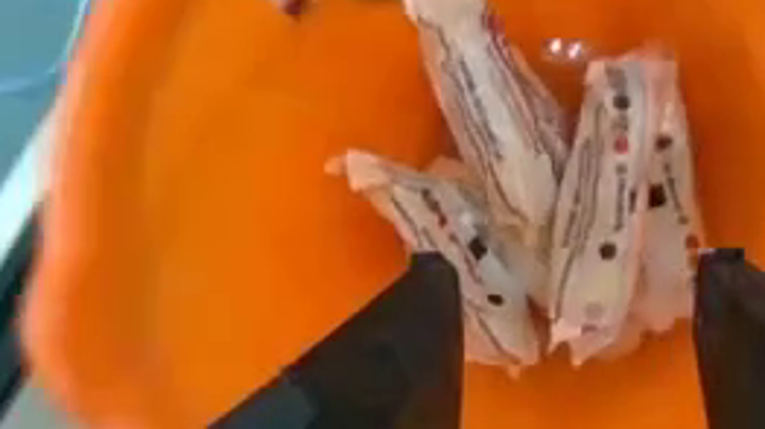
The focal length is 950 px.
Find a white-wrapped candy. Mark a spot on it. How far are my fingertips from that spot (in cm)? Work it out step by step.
Where the fingertips would meet: at (583, 294), depth ≈ 11.0 cm
White-wrapped candy: at (424, 205), depth ≈ 25.6 cm
Ahead = object depth − fingertip depth = 25.6 − 11.0 = 14.6 cm
Right of the fingertips ≈ -2.9 cm
Down from the fingertips ≈ 0.2 cm
Straight-line distance = √(ahead² + right² + down²) = √(14.6² + (-2.9)² + 0.2²) = 14.9 cm
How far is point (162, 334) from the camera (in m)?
0.181
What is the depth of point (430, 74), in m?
0.258
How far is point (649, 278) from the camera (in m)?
0.262
